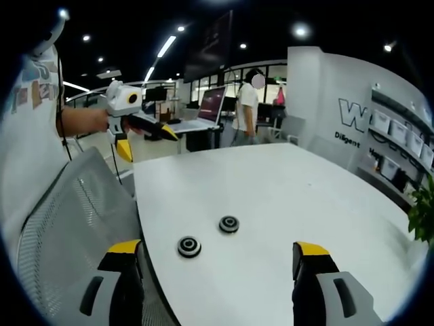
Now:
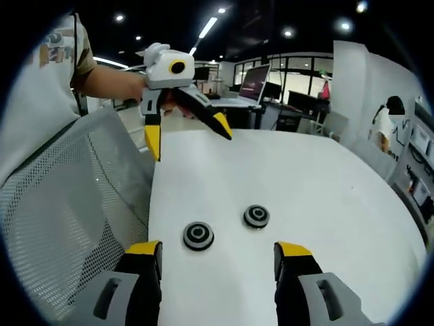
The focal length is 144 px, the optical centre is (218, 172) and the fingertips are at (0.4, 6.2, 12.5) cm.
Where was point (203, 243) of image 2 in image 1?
[194, 251]
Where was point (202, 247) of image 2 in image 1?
[193, 254]
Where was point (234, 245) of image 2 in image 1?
[216, 248]
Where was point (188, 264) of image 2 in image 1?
[184, 270]
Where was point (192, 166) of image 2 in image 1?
[167, 191]
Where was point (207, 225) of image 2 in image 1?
[194, 238]
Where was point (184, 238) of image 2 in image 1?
[179, 249]
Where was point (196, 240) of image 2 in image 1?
[188, 250]
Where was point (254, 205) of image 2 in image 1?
[226, 216]
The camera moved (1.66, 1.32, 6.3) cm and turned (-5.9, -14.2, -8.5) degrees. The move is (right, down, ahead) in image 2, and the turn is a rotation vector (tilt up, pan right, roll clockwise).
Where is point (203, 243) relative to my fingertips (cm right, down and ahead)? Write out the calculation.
Match in image 1: (194, 251)
Lens distortion: too large to triangulate
Depth ≈ 17.5 cm
Right of the camera ≈ -2.0 cm
Down from the camera ≈ 9.5 cm
Offset = (right, down, depth) - fingertips = (-2.0, 9.5, 17.5) - (0.4, 6.2, 12.5) = (-2.4, 3.3, 5.0) cm
Is that point where the fingertips would close? no
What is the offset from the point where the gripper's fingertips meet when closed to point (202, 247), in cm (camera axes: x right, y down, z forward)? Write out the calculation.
Match in image 1: (193, 254)
Lens distortion: too large to triangulate
Depth ≈ 17.4 cm
Right of the camera ≈ -2.2 cm
Down from the camera ≈ 10.1 cm
Offset = (right, down, depth) - fingertips = (-2.2, 10.1, 17.4) - (0.4, 6.2, 12.5) = (-2.6, 3.9, 4.9) cm
Is that point where the fingertips would close? no
